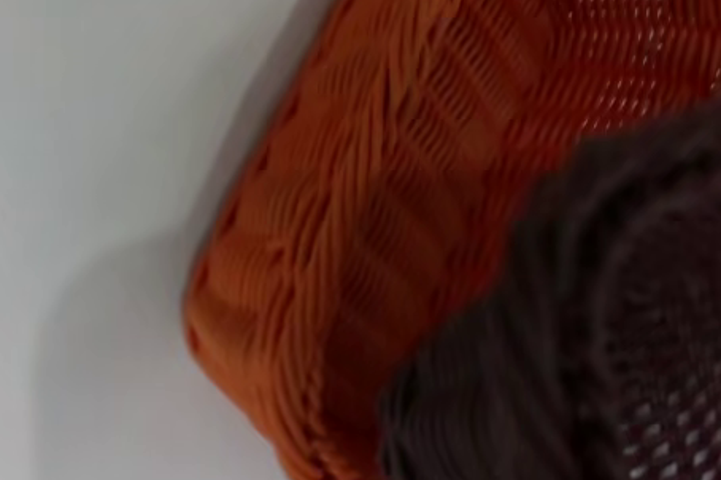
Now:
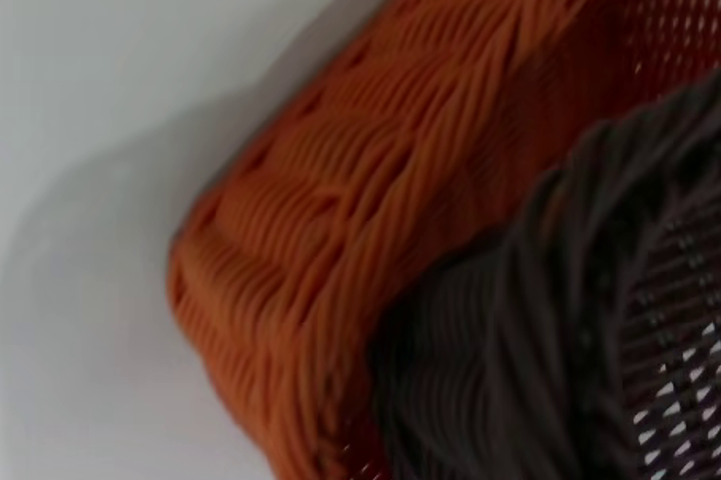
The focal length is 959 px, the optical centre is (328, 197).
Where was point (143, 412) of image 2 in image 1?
[196, 446]
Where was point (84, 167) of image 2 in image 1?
[82, 272]
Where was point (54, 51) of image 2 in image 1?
[27, 192]
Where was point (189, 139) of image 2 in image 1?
[164, 219]
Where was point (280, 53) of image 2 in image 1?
[220, 124]
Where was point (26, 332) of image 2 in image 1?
[75, 415]
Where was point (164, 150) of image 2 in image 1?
[145, 235]
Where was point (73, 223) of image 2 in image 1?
[87, 317]
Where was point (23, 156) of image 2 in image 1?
[27, 281]
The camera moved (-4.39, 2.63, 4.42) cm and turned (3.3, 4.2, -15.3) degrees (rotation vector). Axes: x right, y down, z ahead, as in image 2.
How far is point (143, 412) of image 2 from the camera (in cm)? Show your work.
Match in image 1: (196, 446)
Lens distortion: small
With the camera's turn undone = (196, 446) rotated by (-3.3, -4.2, 15.3) degrees = (51, 455)
Shift in x = 51 - 143 = -92 px
Pixels from centre = 51 - 328 = -277 px
Depth = (focal length · move right - pixels from centre · move ahead) / shift = (959 · (-4.39) - (-277) · 4.42) / (-92) = (-4210.01 - (-1224.34)) / (-92) = -2985.67 / (-92) = 32.5 cm
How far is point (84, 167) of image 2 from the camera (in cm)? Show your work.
Match in image 1: (82, 272)
Lens distortion: small
With the camera's turn undone = (82, 272) rotated by (-3.3, -4.2, 15.3) degrees = (-14, 250)
Shift in x = -14 - 84 = -98 px
Pixels from centre = -14 - 328 = -342 px
Depth = (focal length · move right - pixels from centre · move ahead) / shift = (959 · (-4.39) - (-342) · 4.42) / (-98) = (-4210.01 - (-1511.64)) / (-98) = -2698.37 / (-98) = 27.5 cm
